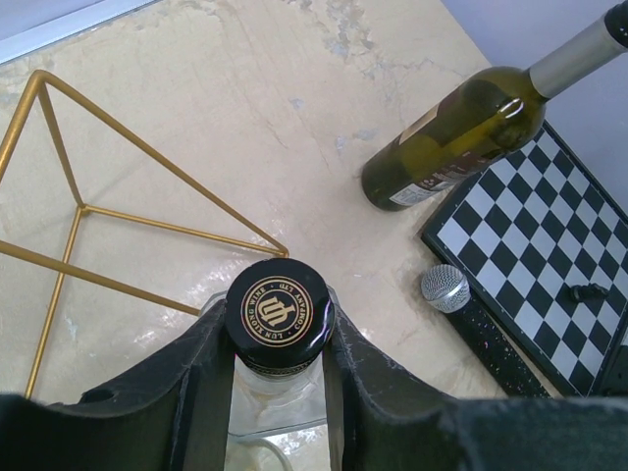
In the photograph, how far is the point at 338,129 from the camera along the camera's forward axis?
516 mm

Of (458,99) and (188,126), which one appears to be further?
(188,126)

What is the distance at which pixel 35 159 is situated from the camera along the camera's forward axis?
0.374 meters

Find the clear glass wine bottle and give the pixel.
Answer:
(276, 315)

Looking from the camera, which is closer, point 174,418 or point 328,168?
point 174,418

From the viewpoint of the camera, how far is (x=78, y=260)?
0.367 m

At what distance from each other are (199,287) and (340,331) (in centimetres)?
31.6

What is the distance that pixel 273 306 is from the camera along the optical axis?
107mm

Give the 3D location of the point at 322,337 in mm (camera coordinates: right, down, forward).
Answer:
(2, 26, 106)

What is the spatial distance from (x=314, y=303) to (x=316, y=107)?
43.9 centimetres

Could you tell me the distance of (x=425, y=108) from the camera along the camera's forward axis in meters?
0.583

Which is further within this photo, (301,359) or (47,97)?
(47,97)

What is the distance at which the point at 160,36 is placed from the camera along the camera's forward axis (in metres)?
0.455

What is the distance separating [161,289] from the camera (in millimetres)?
388

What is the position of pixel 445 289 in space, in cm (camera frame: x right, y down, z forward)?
(14.3, 5.9, 46.2)

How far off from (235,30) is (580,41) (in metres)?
0.362

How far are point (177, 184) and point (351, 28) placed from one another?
1.083 ft

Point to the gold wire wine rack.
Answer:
[79,208]

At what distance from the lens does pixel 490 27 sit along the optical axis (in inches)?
25.39
